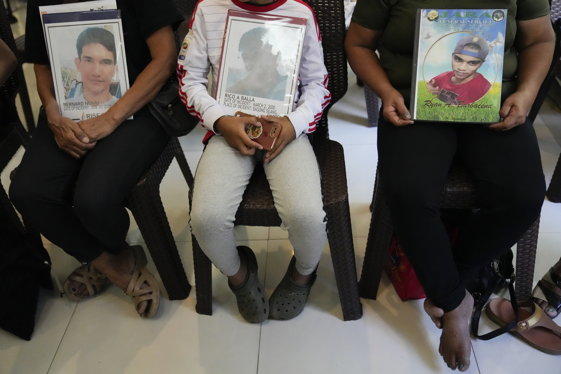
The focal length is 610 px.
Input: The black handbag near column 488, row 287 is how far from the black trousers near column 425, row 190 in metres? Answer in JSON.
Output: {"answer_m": 0.41}
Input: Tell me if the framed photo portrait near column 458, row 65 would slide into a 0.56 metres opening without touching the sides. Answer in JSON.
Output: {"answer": true}
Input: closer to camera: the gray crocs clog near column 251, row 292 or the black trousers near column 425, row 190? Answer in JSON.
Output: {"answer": "black trousers"}
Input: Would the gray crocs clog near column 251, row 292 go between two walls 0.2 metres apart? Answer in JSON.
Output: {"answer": true}
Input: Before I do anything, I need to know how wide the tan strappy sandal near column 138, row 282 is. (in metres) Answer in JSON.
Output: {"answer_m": 0.09}
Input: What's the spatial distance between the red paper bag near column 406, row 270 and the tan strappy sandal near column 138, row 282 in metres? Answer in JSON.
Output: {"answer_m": 0.80}
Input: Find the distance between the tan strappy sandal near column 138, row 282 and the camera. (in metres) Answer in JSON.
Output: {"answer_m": 1.85}
